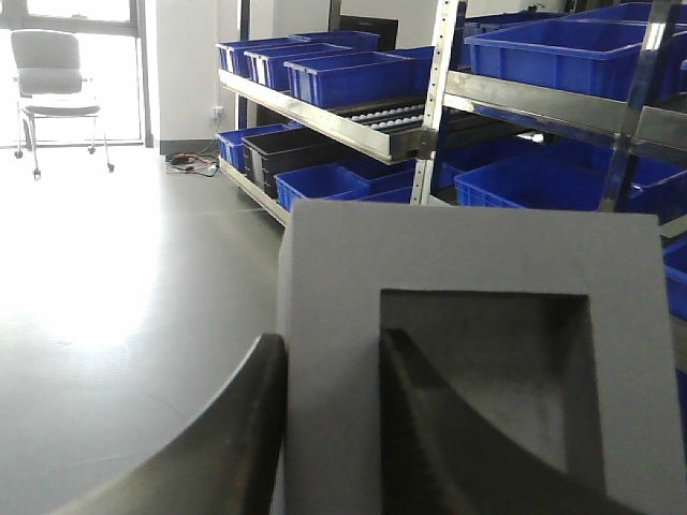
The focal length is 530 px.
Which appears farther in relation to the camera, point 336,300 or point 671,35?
point 671,35

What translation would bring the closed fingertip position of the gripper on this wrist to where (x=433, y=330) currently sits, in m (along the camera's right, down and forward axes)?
(0.025, -0.007, 0.011)

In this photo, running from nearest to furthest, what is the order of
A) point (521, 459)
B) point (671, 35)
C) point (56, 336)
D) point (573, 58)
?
point (521, 459), point (671, 35), point (573, 58), point (56, 336)

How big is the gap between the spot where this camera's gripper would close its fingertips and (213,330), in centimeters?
194.9

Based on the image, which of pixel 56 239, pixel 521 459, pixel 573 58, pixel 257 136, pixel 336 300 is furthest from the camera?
pixel 257 136

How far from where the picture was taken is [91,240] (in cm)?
261.9

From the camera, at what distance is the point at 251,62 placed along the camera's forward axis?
2697 millimetres

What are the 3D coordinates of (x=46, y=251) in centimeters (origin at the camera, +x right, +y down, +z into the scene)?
(-132.3, 7.0, 247.5)

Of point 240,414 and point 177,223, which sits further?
point 177,223

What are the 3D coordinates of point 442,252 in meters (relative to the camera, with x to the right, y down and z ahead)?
(0.026, 0.004, 0.122)

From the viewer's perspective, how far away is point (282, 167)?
105.12 inches

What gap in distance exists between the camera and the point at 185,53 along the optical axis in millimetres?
3922

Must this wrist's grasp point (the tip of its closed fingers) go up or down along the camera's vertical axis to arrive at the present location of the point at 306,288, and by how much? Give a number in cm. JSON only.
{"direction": "up", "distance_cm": 1.9}

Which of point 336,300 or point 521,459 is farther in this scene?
point 336,300

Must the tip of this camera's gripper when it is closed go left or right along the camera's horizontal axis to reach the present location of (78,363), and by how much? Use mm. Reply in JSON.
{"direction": "left", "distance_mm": 833}

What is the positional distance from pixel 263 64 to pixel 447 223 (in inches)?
102.29

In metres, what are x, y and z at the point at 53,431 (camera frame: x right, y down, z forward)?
(-0.769, 0.539, 1.473)

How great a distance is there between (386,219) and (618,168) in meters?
1.250

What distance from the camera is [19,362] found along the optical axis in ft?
5.690

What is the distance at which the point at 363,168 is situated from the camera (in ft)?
8.913

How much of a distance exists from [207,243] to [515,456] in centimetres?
271.7

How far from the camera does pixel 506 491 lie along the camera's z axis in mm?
63

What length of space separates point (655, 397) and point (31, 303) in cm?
230.7

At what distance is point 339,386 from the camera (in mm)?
113

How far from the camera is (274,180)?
2.683 meters

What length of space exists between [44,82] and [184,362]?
280.5 centimetres

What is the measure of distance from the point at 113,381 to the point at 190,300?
0.539 metres
